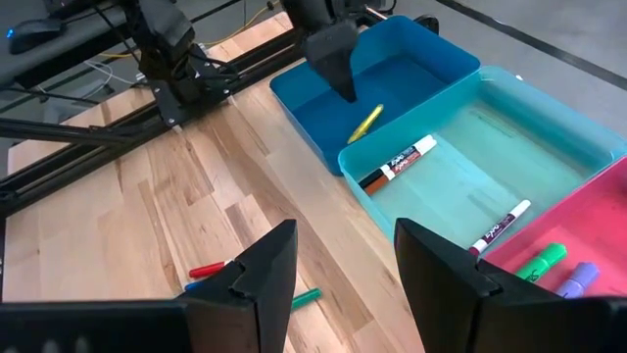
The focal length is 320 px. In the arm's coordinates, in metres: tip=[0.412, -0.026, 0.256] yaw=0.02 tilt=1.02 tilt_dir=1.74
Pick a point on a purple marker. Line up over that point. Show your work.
Purple marker: at (580, 279)
Where the gripper would land: (392, 351)
Offset right in the image ≈ 0.186 m
Offset up in the image ≈ 0.053 m
Image right, in the arm's axes = (cos(yaw), sin(yaw)) = (cos(0.02), sin(0.02)) = (1.000, 0.020)
Image up, in the arm's axes = (-sin(yaw), cos(yaw)) = (-0.020, 1.000)
Move = offset right × image right + offset up × image up = 0.186 × (1.000, 0.020) + 0.053 × (-0.020, 1.000) = (0.185, 0.057) m
Target = tip + move = (0.412, -0.026) + (0.185, 0.057) = (0.597, 0.031) m
Length of the move = √(0.185² + 0.057²) = 0.194 m
Already lined up (within 0.02 m)? 0.194 ≥ 0.02, so no
